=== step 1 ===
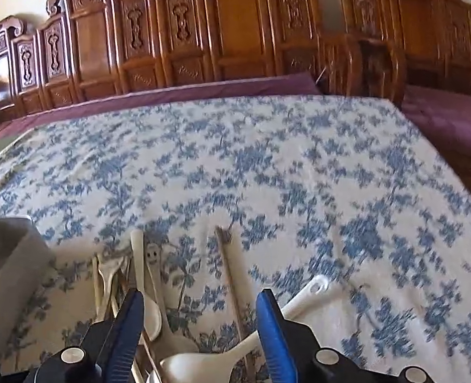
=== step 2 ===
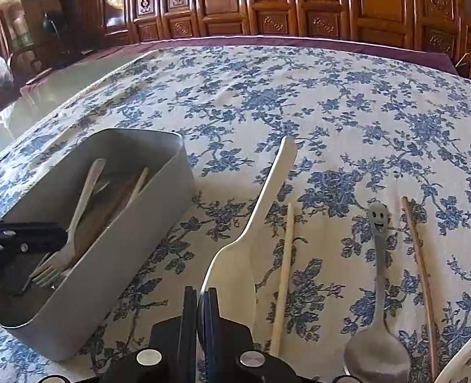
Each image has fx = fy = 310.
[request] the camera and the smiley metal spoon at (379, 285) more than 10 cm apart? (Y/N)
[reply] Y
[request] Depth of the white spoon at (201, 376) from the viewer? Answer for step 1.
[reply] 17.1 cm
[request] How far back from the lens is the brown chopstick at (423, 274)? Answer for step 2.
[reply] 18.3 cm
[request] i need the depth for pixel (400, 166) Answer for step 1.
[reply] 40.7 cm
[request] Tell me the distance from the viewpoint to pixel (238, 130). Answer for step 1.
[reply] 53.9 cm
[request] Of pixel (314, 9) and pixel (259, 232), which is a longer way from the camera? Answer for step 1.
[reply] pixel (314, 9)
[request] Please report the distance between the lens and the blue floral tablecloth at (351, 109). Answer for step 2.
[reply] 37.7 cm
